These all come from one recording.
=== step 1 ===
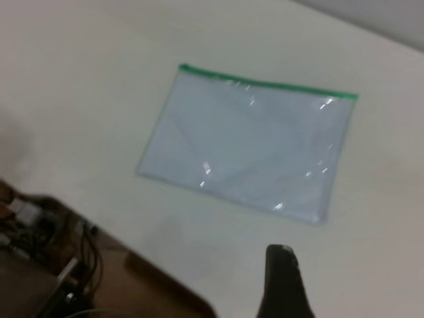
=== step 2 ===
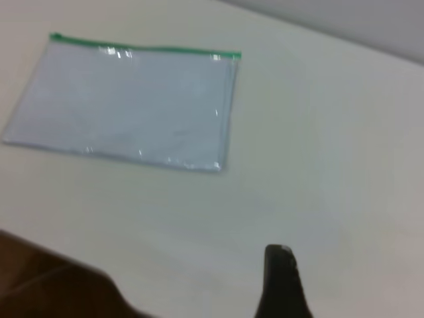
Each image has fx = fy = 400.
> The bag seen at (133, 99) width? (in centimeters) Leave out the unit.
30.5
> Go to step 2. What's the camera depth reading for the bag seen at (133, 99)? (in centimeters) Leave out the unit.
61.3
